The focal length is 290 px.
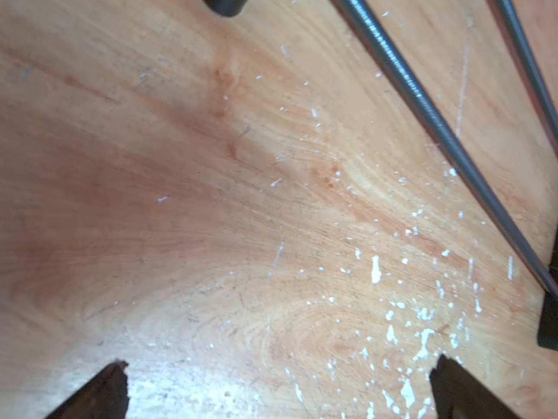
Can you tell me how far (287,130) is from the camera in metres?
0.181

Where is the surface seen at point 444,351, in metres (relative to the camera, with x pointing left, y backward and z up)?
(-0.157, -0.286, -0.127)

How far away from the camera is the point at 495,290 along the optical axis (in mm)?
348

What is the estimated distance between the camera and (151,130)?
0.452ft

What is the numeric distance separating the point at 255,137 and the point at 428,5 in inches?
8.72

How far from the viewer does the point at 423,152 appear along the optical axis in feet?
0.863

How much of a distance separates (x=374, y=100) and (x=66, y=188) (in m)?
0.206

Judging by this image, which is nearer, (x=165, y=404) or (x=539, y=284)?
(x=165, y=404)

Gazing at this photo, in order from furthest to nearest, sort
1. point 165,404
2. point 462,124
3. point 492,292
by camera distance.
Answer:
point 492,292, point 462,124, point 165,404

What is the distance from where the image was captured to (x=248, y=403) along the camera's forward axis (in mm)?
165

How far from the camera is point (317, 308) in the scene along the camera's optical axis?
195mm

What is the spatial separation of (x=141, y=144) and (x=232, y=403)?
0.136m

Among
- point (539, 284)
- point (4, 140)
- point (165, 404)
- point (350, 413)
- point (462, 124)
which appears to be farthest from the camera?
point (539, 284)

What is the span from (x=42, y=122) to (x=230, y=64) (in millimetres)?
92

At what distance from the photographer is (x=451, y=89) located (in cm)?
29.0

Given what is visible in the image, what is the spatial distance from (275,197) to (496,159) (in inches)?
12.14

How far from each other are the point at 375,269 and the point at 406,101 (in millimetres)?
131

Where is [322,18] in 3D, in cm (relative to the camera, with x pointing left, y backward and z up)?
(-2.8, -19.7, 11.9)

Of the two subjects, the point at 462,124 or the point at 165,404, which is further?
the point at 462,124

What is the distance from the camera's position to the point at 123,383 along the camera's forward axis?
9.1 centimetres

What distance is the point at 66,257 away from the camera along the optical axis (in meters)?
0.119

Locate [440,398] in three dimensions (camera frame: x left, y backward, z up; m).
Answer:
(-0.048, -0.090, -0.053)

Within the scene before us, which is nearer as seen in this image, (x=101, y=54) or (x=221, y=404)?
(x=101, y=54)
